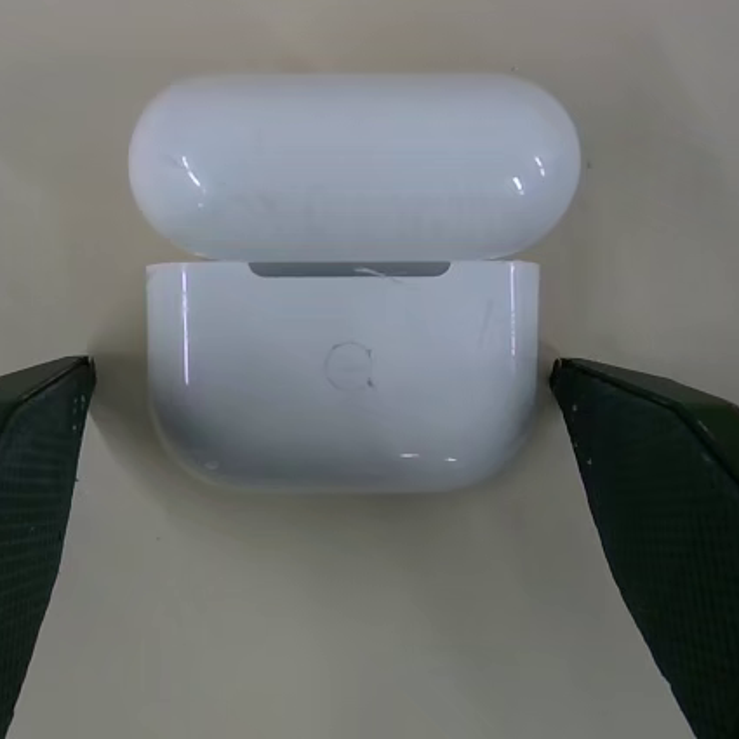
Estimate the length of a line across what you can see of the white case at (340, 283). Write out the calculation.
Real span ≈ 5.1 cm
Edges: (147, 285), (535, 282)
Span in pixels = √((535 − 147)² + (285 − 282)²) = 388 px
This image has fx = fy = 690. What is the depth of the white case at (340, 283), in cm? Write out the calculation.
Distance from the camera = focal length × real span / span in pixels = 690 × 5.1 / 388 = 9.1 cm
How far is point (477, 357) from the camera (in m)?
0.09
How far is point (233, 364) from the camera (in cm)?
8.7
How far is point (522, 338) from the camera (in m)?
0.09
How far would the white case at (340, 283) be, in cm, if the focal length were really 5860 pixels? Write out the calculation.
Distance from the camera = focal length × real span / span in pixels = 5860 × 5.1 / 388 = 77.0 cm
